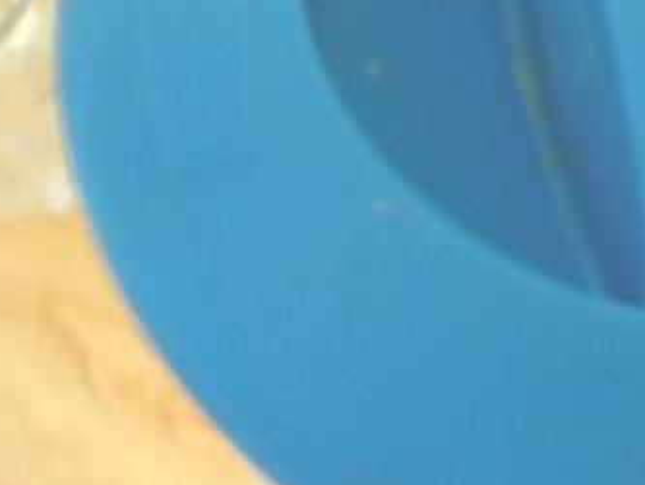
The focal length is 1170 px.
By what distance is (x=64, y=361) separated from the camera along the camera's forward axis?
41.2 centimetres

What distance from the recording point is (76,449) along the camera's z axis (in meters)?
0.405

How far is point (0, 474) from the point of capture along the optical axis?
1.328ft

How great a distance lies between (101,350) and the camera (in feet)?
1.350

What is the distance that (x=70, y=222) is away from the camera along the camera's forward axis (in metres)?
0.422

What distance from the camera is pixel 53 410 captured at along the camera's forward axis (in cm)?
40.8
